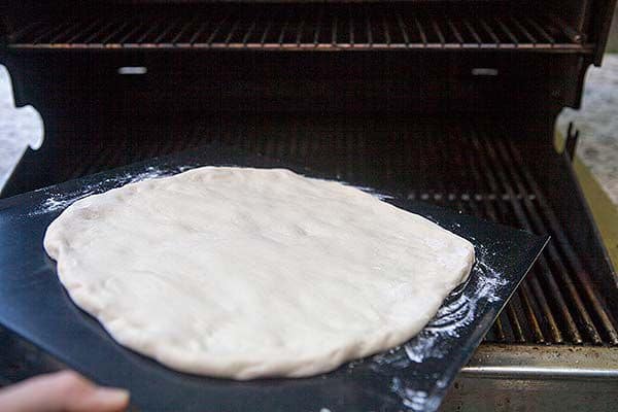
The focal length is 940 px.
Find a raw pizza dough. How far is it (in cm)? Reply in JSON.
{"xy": [254, 269], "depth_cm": 71.7}
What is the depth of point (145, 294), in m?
0.685
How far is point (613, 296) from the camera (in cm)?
80.0
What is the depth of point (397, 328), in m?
0.675
